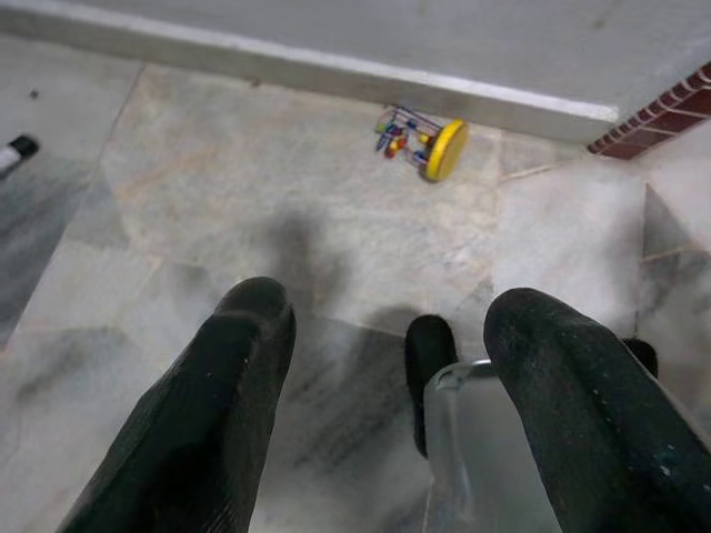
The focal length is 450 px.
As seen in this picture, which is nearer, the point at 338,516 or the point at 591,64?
the point at 591,64

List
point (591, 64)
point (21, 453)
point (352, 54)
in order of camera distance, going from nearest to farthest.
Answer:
point (591, 64), point (352, 54), point (21, 453)

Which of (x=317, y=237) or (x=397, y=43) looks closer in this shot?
(x=397, y=43)

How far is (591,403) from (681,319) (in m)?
0.702

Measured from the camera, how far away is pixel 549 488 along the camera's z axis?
7.8 centimetres

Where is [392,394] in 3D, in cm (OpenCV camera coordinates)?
(4.6, 18.1, 63.0)

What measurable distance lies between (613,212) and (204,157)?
60.0 cm

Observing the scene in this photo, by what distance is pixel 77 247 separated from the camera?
0.672 metres

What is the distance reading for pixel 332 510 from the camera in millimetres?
616

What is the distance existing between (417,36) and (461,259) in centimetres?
29.6

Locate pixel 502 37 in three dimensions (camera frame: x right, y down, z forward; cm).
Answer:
(15.1, -24.0, 47.8)

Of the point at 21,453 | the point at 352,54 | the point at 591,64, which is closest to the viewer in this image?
the point at 591,64

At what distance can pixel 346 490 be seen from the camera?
0.618 metres

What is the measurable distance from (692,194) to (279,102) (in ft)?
2.005

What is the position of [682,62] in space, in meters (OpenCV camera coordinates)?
(0.319, -0.200, 0.448)

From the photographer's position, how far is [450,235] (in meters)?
0.650

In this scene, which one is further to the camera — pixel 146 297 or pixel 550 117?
pixel 146 297

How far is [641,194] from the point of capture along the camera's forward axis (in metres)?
0.646

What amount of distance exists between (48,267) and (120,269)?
0.111 m

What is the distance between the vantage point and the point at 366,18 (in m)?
0.498

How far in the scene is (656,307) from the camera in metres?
0.631

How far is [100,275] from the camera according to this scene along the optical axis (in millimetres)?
666

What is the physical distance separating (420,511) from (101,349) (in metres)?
0.505
